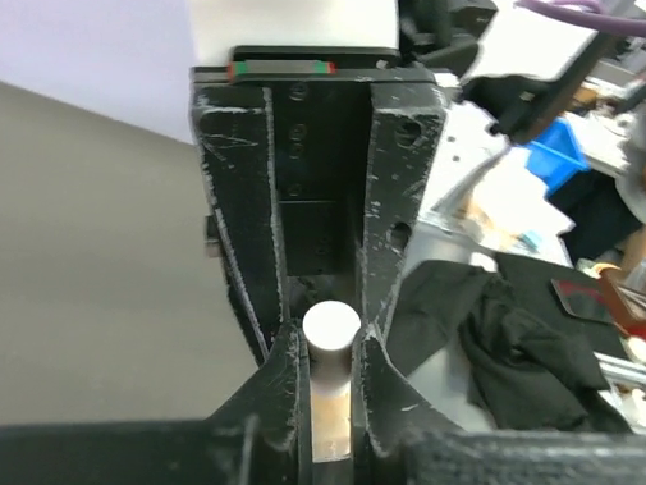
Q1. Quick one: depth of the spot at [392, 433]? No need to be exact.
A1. About 7 cm.

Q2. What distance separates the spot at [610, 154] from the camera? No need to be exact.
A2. It's 131 cm away.

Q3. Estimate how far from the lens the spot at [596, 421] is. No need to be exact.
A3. Maybe 70 cm.

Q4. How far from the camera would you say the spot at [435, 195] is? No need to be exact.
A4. 51 cm or so.

